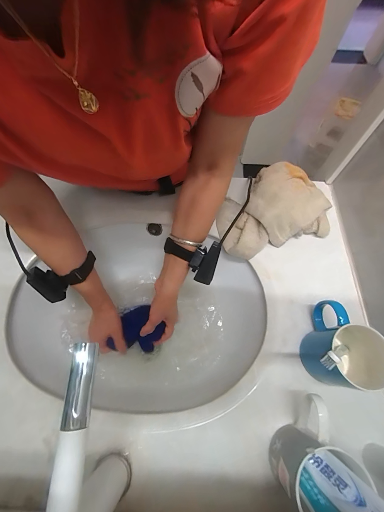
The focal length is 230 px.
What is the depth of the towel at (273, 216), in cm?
44.6
